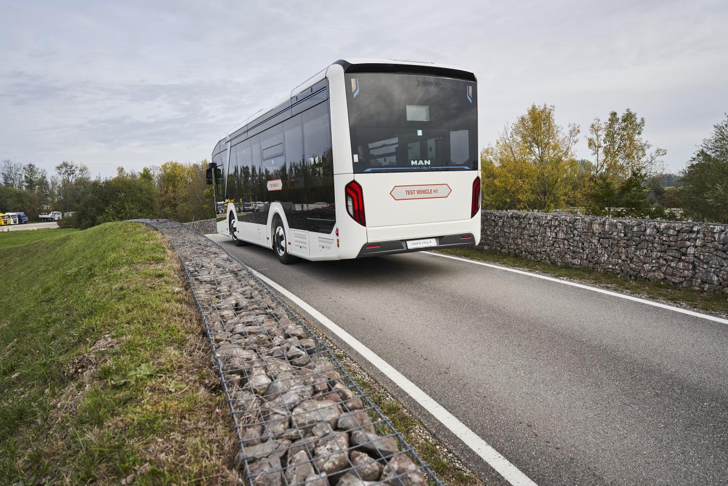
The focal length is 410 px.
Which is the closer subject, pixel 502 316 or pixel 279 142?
pixel 502 316

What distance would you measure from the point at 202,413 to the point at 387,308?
3577mm

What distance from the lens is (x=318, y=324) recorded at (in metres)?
5.50

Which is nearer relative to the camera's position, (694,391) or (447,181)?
(694,391)

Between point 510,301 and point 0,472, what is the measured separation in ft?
19.3

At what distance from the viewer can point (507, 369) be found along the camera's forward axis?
401 cm

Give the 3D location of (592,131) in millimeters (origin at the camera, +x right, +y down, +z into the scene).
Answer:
(22183, -10812, 40156)

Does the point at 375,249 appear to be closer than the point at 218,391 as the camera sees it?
No

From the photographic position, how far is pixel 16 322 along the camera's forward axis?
27.6 ft

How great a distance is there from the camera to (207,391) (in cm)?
316

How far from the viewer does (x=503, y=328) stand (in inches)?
200

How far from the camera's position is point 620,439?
2912 millimetres

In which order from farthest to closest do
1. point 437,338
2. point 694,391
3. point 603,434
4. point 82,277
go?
point 82,277
point 437,338
point 694,391
point 603,434

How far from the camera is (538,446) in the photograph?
2871 millimetres

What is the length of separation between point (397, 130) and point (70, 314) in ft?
19.9

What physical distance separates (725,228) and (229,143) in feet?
41.1

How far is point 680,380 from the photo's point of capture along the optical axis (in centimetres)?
370

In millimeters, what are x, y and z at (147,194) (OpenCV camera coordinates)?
(-26145, -5814, 49844)

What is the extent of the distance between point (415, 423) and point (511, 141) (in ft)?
141

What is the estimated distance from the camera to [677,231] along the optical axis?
6777 mm

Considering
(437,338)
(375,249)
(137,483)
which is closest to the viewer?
(137,483)

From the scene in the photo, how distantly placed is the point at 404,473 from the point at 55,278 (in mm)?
12041

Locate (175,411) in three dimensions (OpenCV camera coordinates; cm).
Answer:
(-131, 117, 287)
